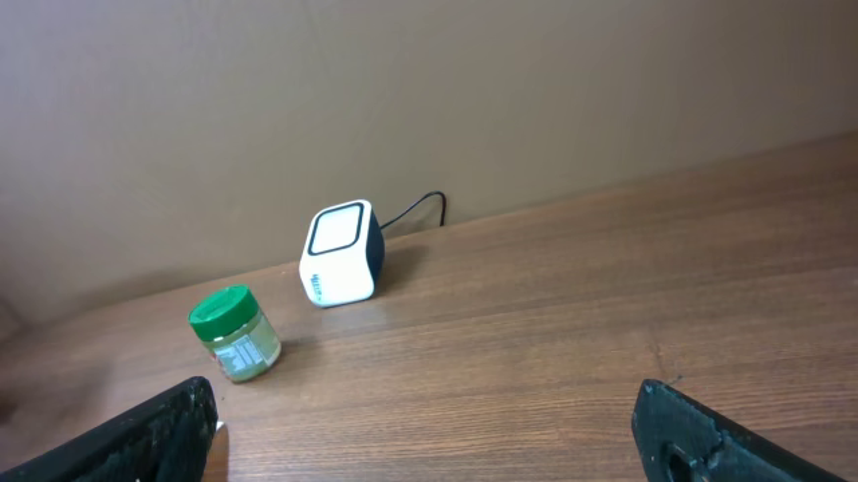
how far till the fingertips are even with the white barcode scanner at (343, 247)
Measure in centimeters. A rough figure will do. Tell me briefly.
The white barcode scanner at (343, 247) is 40 cm ahead.

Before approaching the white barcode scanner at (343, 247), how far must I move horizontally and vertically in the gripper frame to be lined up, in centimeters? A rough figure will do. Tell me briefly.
The gripper should go 10 cm left and 15 cm down.

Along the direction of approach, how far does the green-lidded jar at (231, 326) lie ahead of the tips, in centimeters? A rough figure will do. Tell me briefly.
It's 28 cm.

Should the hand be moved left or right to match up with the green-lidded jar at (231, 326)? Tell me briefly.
Pretty sure it's left.

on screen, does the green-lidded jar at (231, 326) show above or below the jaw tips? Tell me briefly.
The green-lidded jar at (231, 326) appears above the jaw tips in the picture.

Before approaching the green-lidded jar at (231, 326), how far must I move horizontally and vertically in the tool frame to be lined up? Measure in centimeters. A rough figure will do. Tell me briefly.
Move 19 cm left and 18 cm down.

